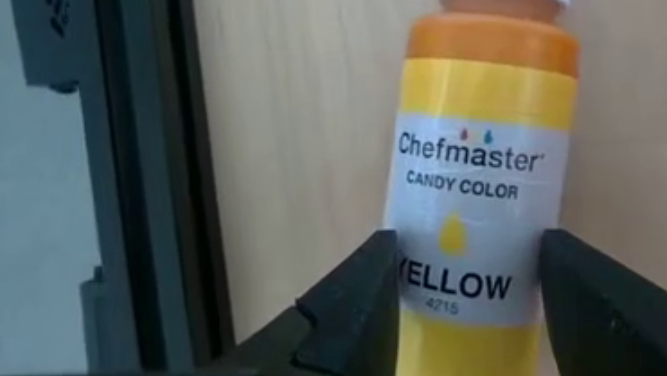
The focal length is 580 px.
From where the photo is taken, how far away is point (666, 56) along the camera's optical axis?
0.334ft

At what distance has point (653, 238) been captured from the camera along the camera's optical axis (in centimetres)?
10.7

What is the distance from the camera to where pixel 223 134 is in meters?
0.12

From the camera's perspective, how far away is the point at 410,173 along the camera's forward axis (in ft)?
0.31

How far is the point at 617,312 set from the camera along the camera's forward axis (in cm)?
7.0

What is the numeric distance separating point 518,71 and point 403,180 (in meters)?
0.03

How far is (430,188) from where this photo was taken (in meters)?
0.09

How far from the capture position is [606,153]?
105 millimetres

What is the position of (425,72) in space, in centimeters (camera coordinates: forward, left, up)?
(9.3, -1.5, 1.9)

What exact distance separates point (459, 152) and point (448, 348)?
0.105ft

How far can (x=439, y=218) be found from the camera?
0.09 meters

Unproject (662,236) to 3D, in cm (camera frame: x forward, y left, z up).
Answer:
(10.7, -6.4, -1.0)

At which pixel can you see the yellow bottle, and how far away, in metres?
(482, 189), 0.090 metres

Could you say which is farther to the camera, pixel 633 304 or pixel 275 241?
pixel 275 241

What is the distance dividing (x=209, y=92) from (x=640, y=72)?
0.280 feet

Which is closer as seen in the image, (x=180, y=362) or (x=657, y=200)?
(x=657, y=200)

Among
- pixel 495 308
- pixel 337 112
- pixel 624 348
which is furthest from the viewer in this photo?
pixel 337 112
